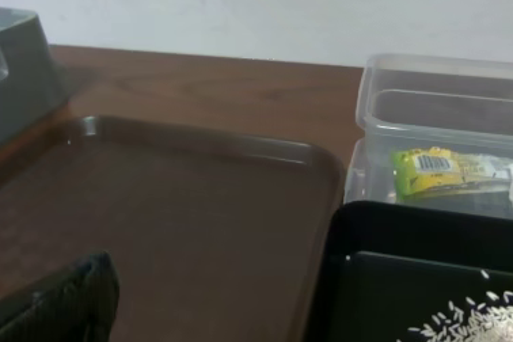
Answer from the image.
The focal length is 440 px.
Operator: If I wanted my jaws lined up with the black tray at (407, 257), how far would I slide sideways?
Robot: right: 59 mm
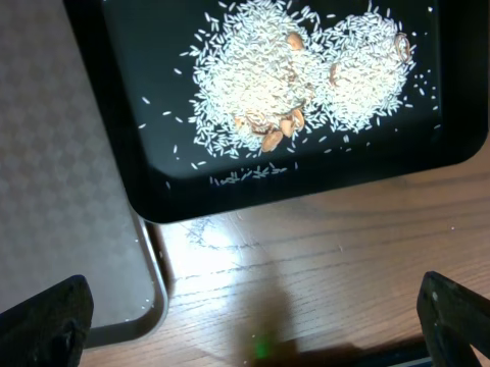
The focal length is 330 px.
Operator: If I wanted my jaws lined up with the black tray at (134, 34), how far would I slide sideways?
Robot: left: 87 mm
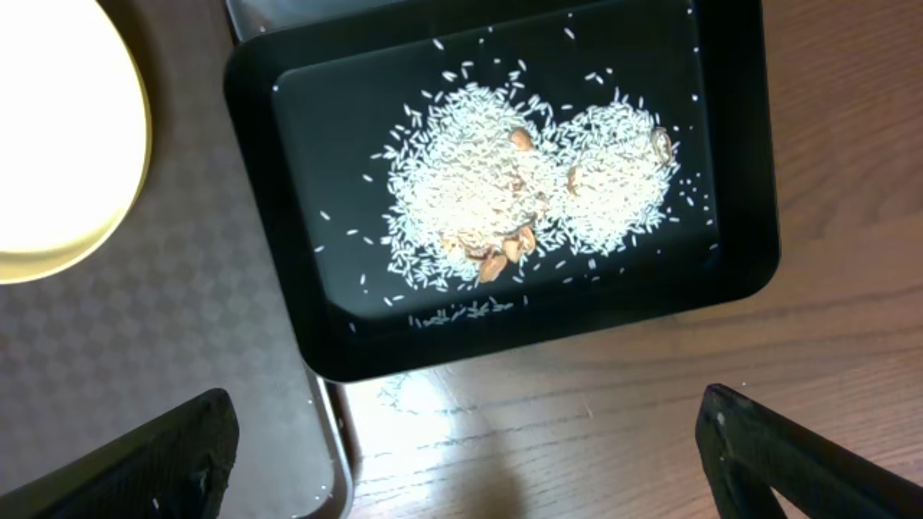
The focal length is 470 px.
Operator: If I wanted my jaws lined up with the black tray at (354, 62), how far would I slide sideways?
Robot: left: 60 mm
